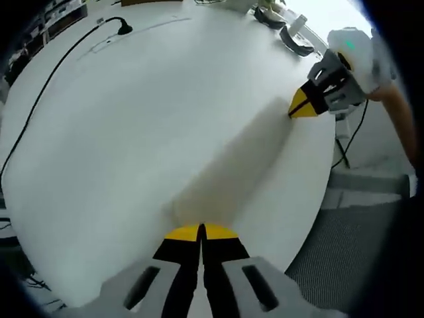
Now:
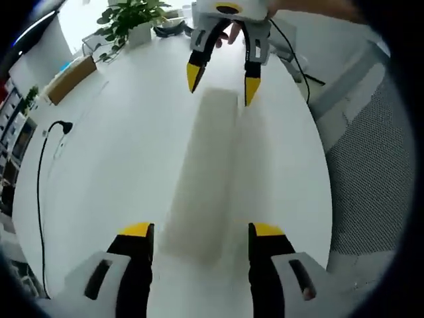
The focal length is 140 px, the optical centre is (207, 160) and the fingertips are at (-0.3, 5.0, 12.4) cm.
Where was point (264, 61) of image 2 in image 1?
[331, 110]
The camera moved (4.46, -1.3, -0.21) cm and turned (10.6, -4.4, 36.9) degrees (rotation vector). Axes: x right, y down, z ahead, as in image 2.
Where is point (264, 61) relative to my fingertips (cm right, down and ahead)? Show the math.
In image 1: (331, 110)
Lens distortion: too large to triangulate
Depth ≈ 13.8 cm
Right of the camera ≈ 7.4 cm
Down from the camera ≈ -12.9 cm
From the fingertips = (right, down, depth) − fingertips = (7.4, -12.9, 13.8) − (-0.3, 5.0, 12.4) = (7.7, -17.9, 1.4) cm
Is that point where the fingertips would close? no
